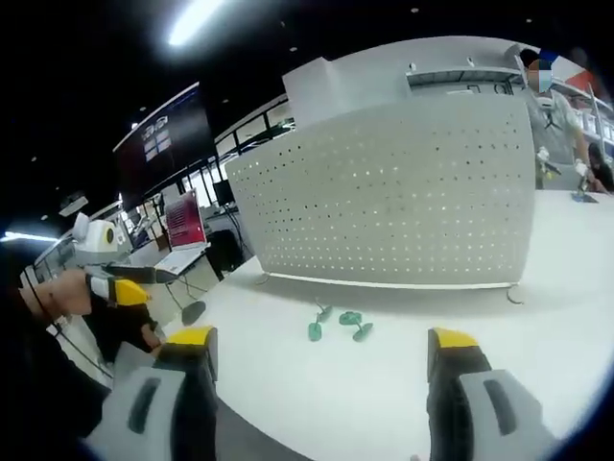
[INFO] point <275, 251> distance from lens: 57 centimeters
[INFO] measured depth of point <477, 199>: 27 centimeters
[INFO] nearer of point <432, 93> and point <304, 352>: Point <304, 352>
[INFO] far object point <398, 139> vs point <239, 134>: Point <239, 134>
